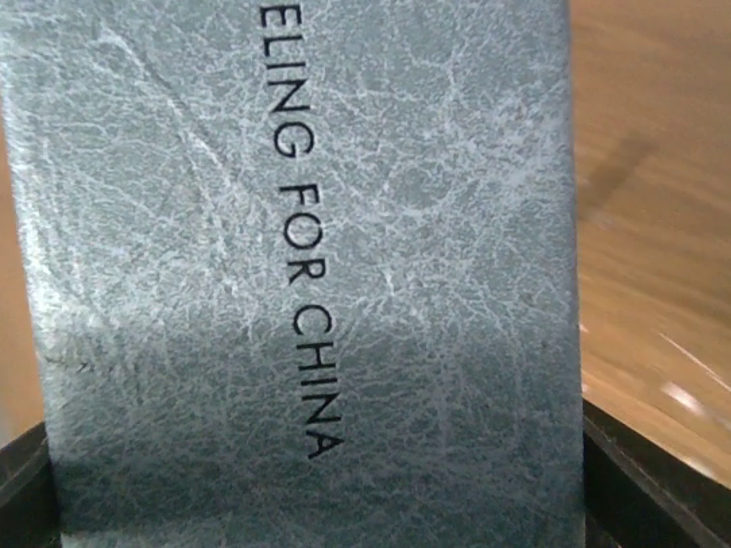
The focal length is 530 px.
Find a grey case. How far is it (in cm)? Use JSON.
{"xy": [289, 135], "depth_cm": 6.4}
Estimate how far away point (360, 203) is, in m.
0.065
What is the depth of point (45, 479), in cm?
6.7
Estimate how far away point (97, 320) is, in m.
0.065
